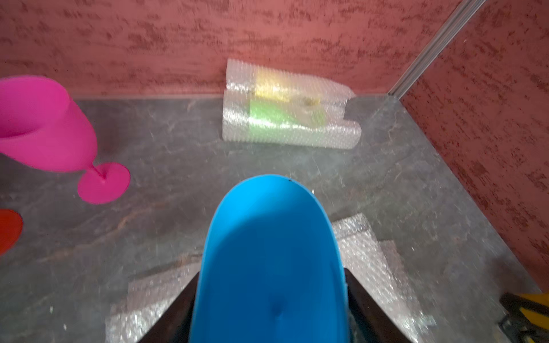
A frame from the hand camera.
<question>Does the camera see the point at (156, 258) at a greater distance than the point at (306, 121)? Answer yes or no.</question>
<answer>No</answer>
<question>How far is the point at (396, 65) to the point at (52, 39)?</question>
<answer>33.2 inches</answer>
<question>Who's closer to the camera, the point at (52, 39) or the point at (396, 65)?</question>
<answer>The point at (52, 39)</answer>
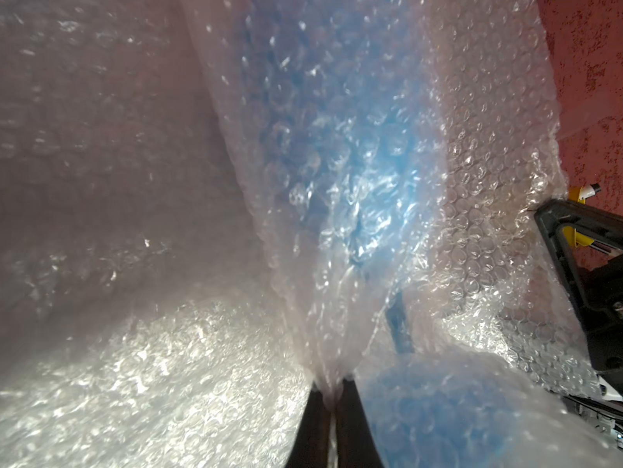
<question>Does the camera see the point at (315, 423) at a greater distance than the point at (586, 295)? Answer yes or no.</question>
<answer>No</answer>
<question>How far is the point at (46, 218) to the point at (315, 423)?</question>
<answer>4.6 inches</answer>
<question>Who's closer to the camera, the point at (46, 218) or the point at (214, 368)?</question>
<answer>The point at (46, 218)</answer>
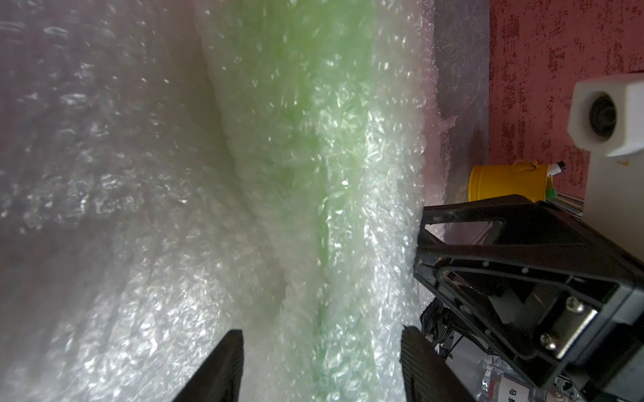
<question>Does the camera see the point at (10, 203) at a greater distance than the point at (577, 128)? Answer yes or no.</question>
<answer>No</answer>
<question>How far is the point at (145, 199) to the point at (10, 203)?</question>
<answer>1.6 inches</answer>
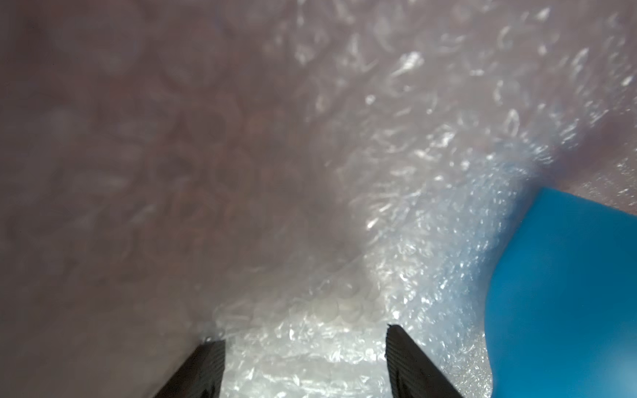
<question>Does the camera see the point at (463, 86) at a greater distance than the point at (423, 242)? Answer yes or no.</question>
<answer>No</answer>
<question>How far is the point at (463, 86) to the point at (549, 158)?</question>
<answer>3.5 inches</answer>
